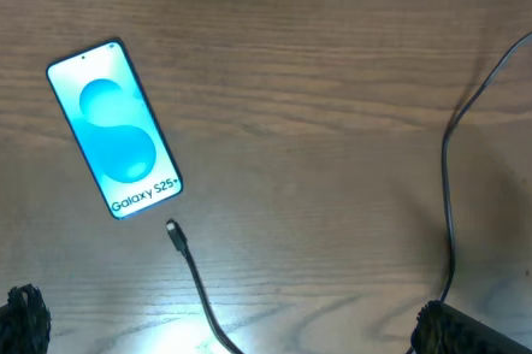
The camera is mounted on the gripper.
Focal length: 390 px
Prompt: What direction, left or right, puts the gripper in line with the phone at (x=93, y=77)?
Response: Left

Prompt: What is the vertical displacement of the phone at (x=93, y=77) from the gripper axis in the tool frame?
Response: Up: 0.004 meters

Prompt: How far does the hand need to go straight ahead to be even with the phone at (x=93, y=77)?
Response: Approximately 0.296 meters

